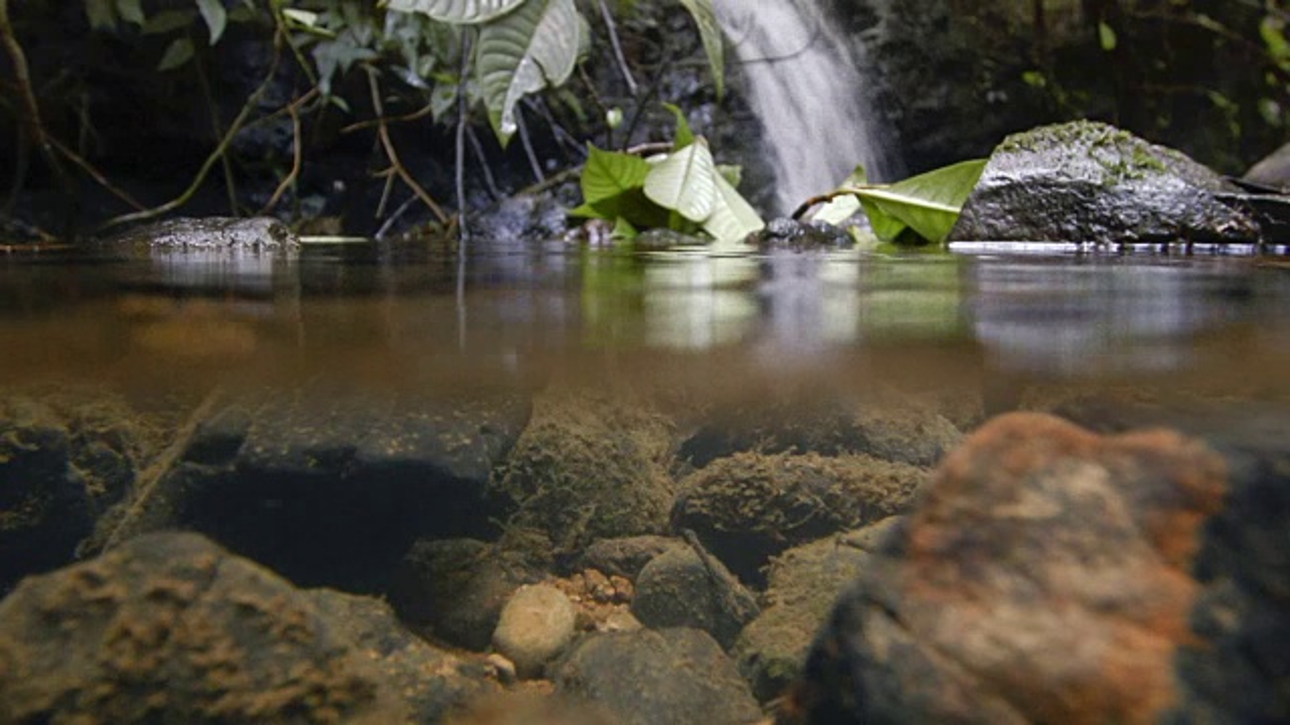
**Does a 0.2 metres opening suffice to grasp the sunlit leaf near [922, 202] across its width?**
yep

